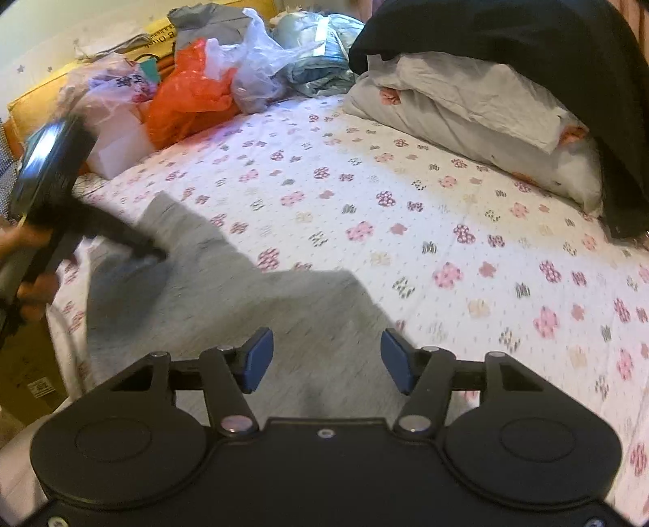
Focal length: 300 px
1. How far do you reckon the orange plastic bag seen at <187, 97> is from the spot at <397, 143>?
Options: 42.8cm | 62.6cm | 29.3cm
42.8cm
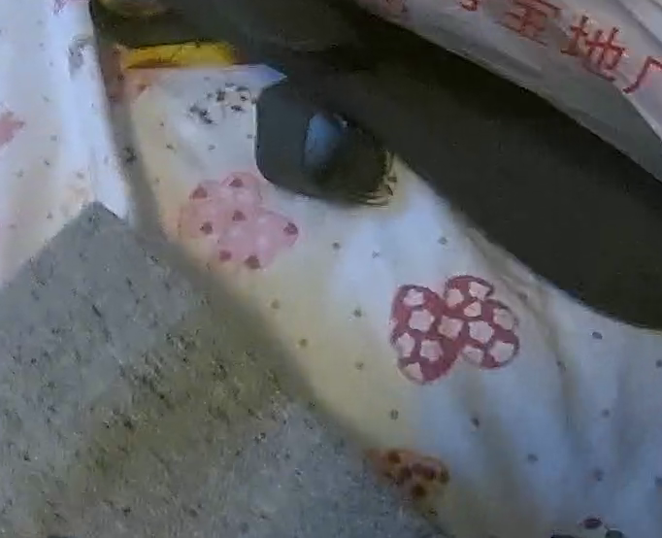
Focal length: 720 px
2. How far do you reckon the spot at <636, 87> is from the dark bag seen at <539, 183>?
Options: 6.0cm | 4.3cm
4.3cm
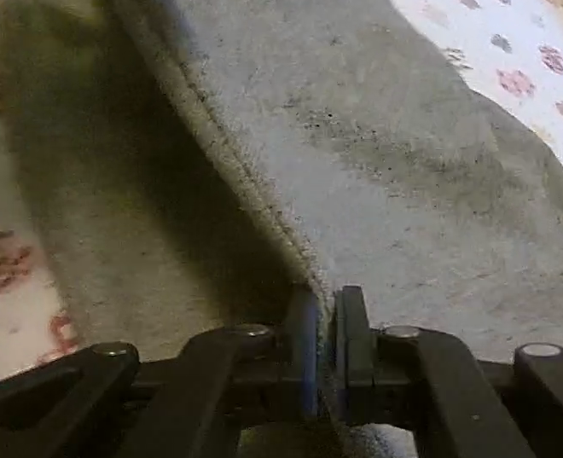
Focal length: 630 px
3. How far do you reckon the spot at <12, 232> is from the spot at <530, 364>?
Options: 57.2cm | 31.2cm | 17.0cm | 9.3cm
17.0cm
